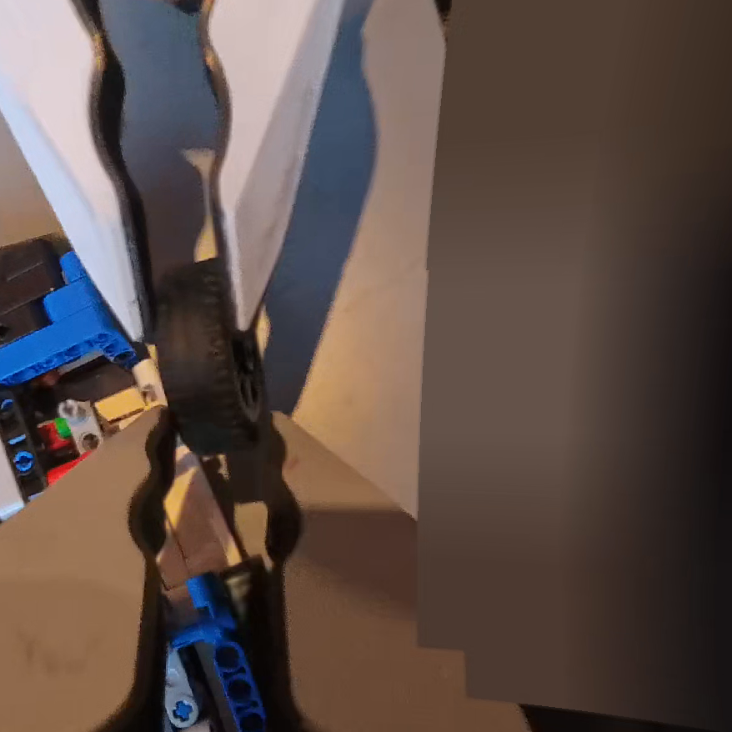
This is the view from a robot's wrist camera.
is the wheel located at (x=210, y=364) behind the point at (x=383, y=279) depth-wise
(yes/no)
no
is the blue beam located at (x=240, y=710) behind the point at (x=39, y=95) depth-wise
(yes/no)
yes
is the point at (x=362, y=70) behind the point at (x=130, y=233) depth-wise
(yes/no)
yes
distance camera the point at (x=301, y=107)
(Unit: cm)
roughly 12.7 cm
